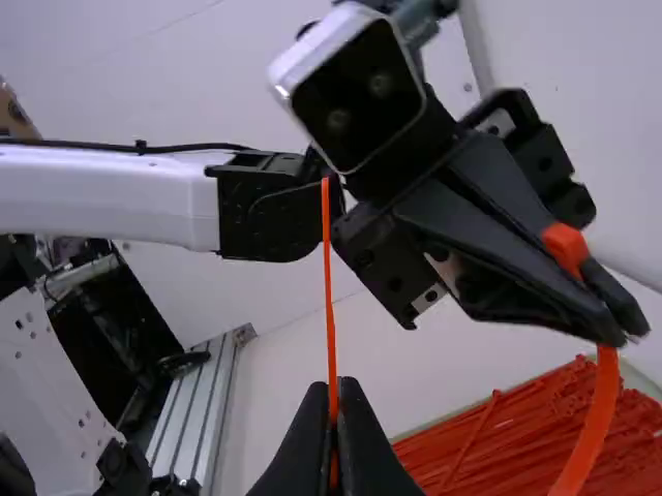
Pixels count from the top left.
> Can you tell me whether the spot at pixel (602, 83) or the spot at pixel (49, 293) is closer to the camera?
spot at pixel (602, 83)
> The spot at pixel (558, 430) vs the spot at pixel (240, 441): is the first one nearer the camera? Write 1 for yes and 0 for no.
1
> What depth does the camera see the spot at pixel (322, 361) at? Answer in millimetres. Leave out the unit.
716
> For the spot at pixel (224, 47) and the spot at pixel (150, 353), which is farther from the camera?
spot at pixel (150, 353)
> How far do you reckon the spot at pixel (558, 430) is from the spot at pixel (150, 353)? Answer in millimetres. Leave out the unit.
1978
